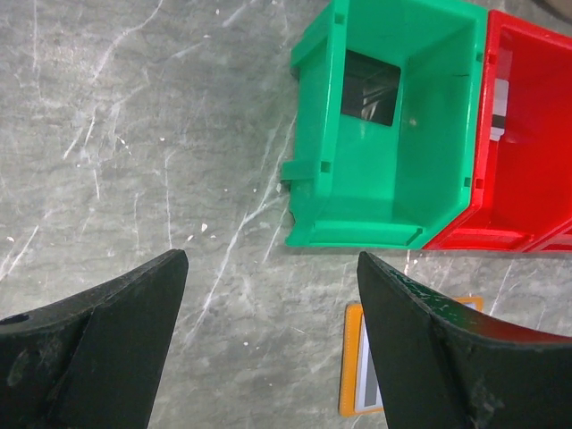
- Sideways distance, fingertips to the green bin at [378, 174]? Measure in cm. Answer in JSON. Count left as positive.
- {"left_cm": -8}
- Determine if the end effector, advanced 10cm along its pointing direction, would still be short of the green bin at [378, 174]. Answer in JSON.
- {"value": true}
